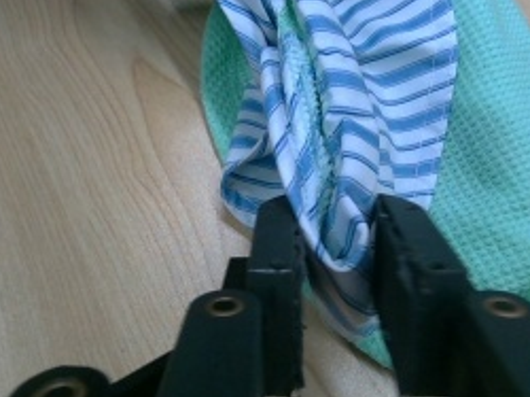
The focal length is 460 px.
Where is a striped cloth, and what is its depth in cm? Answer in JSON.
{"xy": [338, 136], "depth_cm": 9.8}
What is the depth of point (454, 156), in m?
0.134
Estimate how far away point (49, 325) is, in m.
0.123
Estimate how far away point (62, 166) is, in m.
0.141
